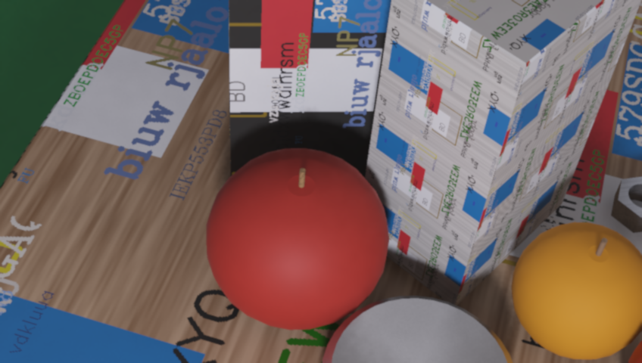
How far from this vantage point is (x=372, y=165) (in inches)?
19.00

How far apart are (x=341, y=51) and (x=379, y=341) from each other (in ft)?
0.427

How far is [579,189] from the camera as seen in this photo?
1.826ft

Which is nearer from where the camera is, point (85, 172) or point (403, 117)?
point (403, 117)

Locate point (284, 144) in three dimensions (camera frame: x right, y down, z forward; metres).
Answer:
(-0.018, -0.018, 0.513)

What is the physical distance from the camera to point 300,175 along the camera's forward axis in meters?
0.440

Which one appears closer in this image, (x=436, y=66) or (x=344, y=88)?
(x=436, y=66)

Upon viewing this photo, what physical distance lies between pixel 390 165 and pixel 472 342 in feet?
0.288

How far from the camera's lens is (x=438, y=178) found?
45.2 cm

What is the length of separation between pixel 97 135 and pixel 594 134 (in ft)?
0.906

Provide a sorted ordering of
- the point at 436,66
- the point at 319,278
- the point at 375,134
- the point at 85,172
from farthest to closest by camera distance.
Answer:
the point at 85,172, the point at 375,134, the point at 319,278, the point at 436,66

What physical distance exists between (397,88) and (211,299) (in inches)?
5.57

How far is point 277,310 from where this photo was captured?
1.470ft

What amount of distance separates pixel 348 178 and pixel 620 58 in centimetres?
24.8

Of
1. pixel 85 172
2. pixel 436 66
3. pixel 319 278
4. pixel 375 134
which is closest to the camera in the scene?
pixel 436 66

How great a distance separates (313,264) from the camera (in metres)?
0.436

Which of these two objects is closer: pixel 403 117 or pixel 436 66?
pixel 436 66

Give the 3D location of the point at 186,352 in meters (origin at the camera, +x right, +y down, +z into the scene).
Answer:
(-0.062, 0.079, 0.479)

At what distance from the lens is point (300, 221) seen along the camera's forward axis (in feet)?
1.434

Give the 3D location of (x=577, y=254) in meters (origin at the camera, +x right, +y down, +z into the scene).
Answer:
(0.113, 0.032, 0.457)

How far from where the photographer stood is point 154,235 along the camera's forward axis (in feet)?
1.705

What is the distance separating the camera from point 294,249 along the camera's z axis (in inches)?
17.12

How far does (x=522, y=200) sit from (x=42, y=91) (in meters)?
1.048
